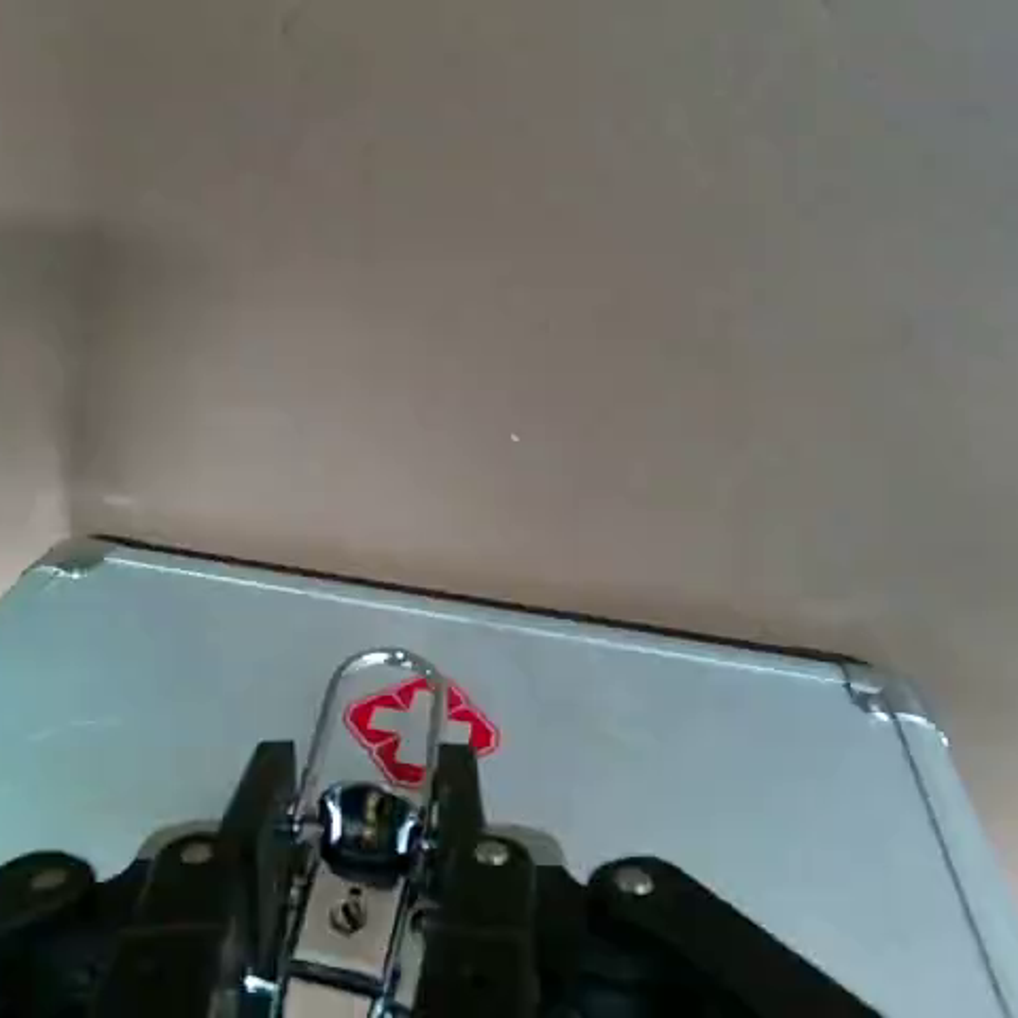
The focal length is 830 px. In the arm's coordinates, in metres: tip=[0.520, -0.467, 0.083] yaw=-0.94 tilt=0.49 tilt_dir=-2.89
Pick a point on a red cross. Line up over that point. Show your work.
Red cross: at (418, 728)
Where the gripper would land: (369, 787)
Error right in the picture ≈ 0.004 m
Error up in the picture ≈ -0.012 m, ignoring height (the point only appears above the landing spot because of the viewpoint)
Picture right, in the arm's axes = (cos(yaw), sin(yaw)) = (cos(-0.94), sin(-0.94)) = (0.590, -0.808)
Picture up, in the arm's axes = (-sin(yaw), cos(yaw)) = (0.808, 0.590)
Move = error right × picture right + error up × picture up = 0.004 × (0.590, -0.808) + (-0.012) × (0.808, 0.590) = (-0.007, -0.010) m
Target = tip + move = (0.520, -0.467) + (-0.007, -0.010) = (0.513, -0.477) m
Length of the move = √((-0.007)² + (-0.010)²) = 0.012 m
Lined up to begin with (within 0.02 m)? 0.012 < 0.02, so yes
